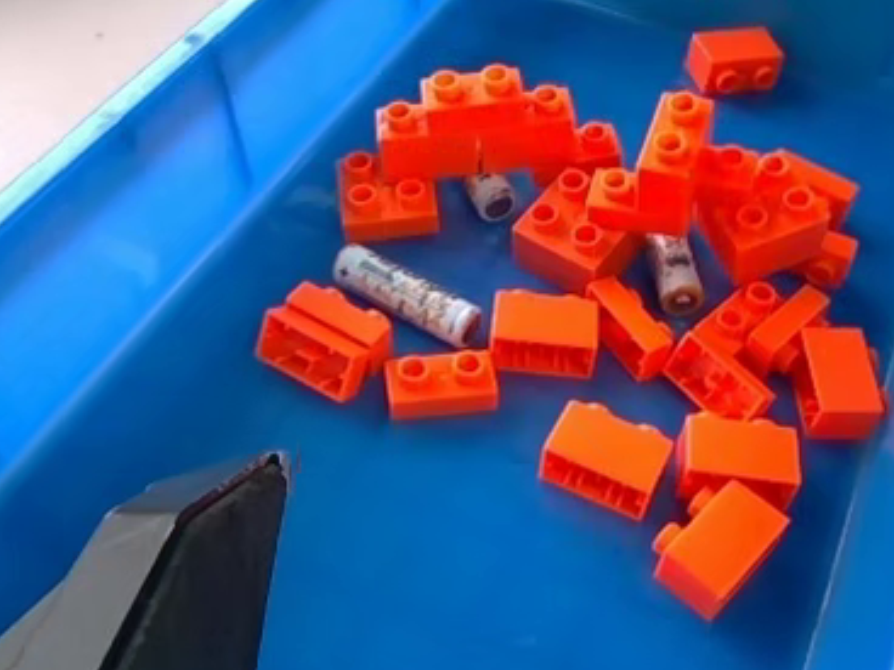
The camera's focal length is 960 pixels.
**what's the camera-frame offset from the silvery-grey battery seen at (375, 277) to the orange block seen at (603, 457) (left/right, up/down, forward/back)?**
Right: 6.2 cm, down: 5.0 cm, back: 3.2 cm

**Would you say the orange block seen at (603, 457) is wider than 7 cm? Reply YES or NO.**
NO

